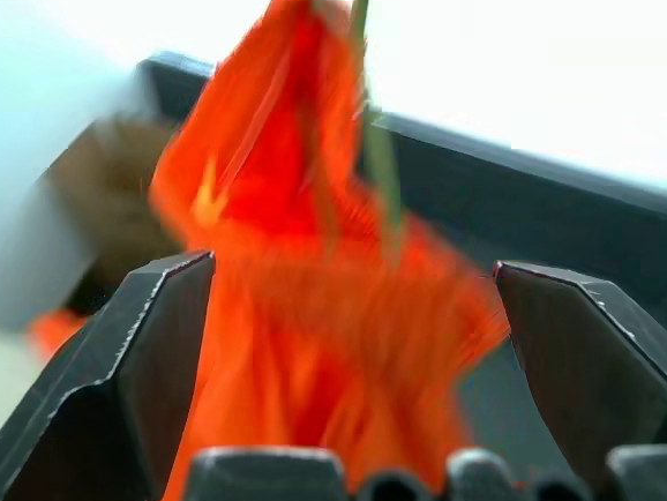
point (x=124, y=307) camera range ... 6.9 cm
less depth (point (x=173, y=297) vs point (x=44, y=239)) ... point (x=173, y=297)
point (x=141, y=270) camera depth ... 8.1 cm
